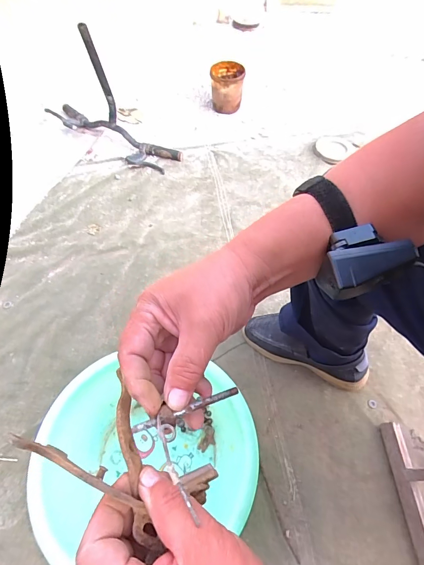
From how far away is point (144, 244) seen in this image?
899 mm

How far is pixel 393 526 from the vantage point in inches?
22.91

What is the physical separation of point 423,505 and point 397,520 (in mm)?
51

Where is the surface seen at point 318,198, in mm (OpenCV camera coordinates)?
(86, -68, 270)

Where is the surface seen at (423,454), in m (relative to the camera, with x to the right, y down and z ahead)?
(0.395, 0.322, 0.628)

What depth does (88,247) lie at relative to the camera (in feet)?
2.910

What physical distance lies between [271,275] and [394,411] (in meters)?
0.572

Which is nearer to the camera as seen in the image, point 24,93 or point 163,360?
point 163,360

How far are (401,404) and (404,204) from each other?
0.564 metres

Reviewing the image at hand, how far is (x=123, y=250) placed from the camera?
35.03 inches

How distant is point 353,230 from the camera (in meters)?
0.257

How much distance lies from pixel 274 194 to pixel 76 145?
0.701 m

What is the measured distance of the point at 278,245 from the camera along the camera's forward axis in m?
0.260

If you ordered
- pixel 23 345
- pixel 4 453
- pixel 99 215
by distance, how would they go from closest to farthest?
1. pixel 4 453
2. pixel 23 345
3. pixel 99 215

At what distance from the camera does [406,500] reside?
0.592m

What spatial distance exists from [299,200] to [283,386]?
1.710ft

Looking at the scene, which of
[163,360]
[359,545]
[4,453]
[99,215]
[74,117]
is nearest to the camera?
[163,360]

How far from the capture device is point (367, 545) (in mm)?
572

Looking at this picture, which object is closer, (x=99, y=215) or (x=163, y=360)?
(x=163, y=360)

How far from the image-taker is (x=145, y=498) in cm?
20.5

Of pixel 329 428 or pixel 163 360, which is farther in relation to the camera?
pixel 329 428

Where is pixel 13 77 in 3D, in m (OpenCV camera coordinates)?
(-1.013, -1.043, 1.715)

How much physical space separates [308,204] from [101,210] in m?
0.809
